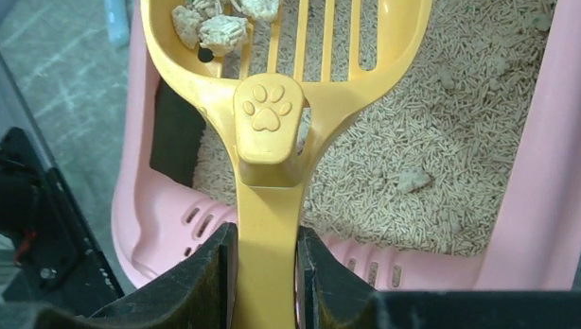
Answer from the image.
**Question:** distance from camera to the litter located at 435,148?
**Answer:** 26.8 cm

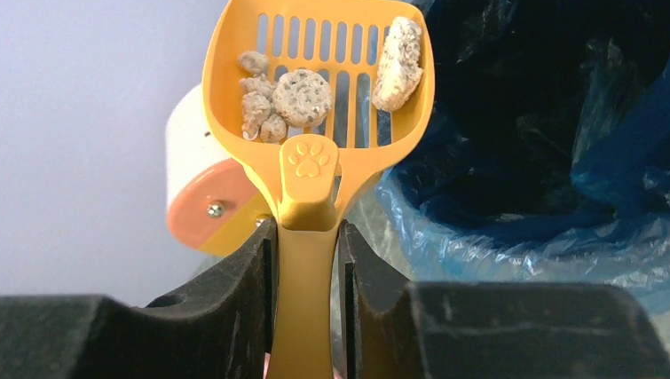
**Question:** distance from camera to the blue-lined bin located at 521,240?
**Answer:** 19.6 cm

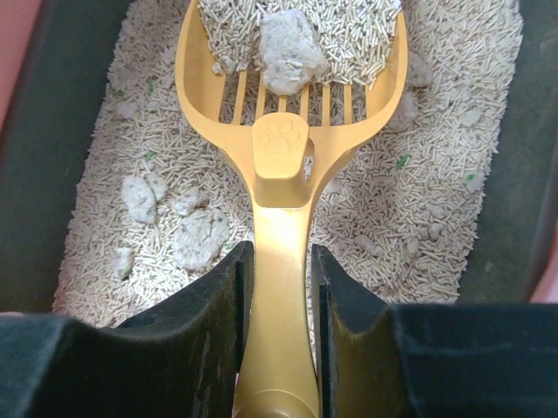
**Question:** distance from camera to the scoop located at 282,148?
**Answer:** 12.7 cm

